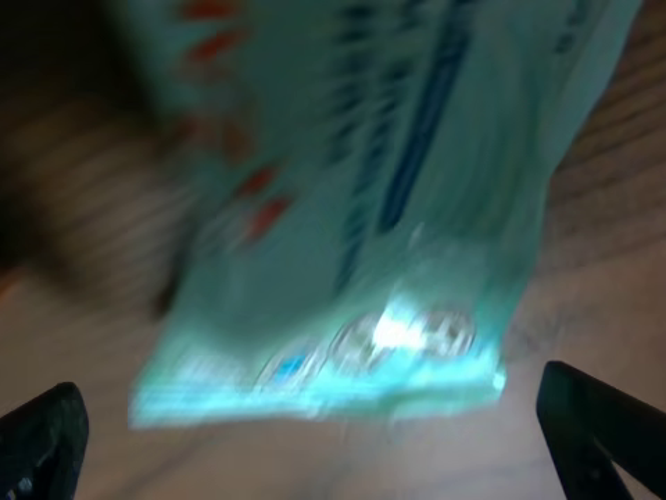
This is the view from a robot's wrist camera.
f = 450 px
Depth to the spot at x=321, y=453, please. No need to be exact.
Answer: 14 cm
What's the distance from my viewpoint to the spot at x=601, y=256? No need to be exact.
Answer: 11 cm
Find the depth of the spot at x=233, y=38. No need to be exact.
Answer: 8 cm
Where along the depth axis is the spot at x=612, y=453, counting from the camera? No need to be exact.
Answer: 8 cm
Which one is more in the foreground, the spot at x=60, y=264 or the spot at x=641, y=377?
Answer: the spot at x=60, y=264
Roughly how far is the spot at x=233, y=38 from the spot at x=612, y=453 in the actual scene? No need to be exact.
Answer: 9 cm
